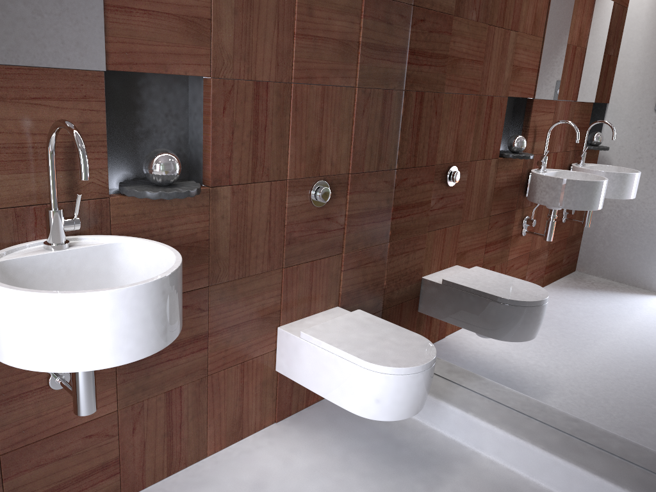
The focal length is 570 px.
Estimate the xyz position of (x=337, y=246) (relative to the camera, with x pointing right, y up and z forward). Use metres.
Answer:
(0.04, 0.00, 2.22)

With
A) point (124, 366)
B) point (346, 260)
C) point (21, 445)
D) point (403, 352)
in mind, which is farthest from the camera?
point (346, 260)

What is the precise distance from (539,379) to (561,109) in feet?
3.16

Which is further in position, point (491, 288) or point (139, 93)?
point (491, 288)

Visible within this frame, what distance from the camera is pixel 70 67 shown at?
1.34m

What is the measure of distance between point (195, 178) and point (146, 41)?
44 centimetres

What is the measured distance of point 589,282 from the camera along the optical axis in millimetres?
1901

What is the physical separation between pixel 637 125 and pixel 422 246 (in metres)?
0.90

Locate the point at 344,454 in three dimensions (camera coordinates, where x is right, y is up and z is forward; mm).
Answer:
(61, -752, 2048)

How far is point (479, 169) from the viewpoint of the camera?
2.11 m

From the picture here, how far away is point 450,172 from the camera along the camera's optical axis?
220cm

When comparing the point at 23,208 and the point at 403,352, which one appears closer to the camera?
the point at 23,208

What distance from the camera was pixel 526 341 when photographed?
2.09 metres

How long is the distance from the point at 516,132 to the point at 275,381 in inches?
49.5

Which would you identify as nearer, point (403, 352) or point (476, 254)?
point (403, 352)

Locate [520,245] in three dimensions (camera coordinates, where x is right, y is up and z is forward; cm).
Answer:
(69, 0, 205)

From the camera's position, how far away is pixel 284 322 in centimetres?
210

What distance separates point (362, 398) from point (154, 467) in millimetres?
701

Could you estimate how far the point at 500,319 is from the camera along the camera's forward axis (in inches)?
84.7

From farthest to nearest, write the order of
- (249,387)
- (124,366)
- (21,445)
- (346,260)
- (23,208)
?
(346,260)
(249,387)
(124,366)
(21,445)
(23,208)

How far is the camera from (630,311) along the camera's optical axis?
5.99 ft

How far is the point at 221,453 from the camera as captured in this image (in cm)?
200

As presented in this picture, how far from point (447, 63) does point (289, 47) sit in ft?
2.15
